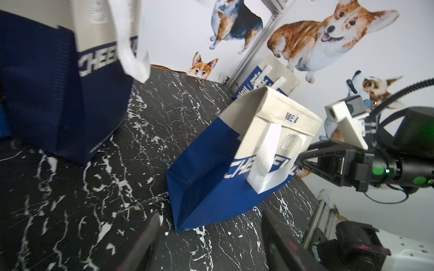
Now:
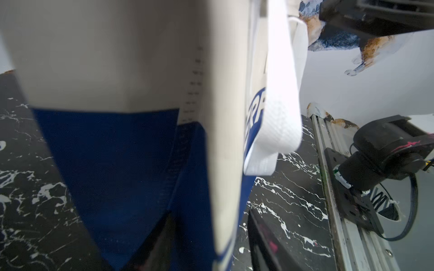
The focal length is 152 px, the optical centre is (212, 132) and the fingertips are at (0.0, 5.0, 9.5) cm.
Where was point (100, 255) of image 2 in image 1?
[165, 175]
